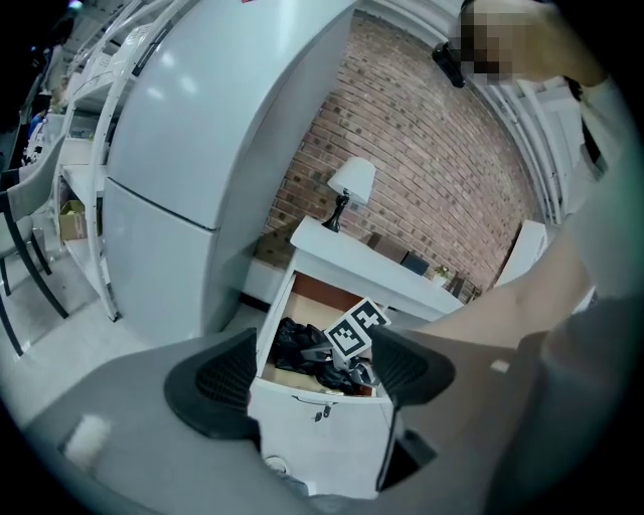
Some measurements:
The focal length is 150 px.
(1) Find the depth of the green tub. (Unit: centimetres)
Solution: The camera can't see the green tub from here.
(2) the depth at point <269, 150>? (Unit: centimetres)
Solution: About 37.3 centimeters.
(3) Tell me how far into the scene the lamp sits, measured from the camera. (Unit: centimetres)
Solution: About 62.0 centimeters.
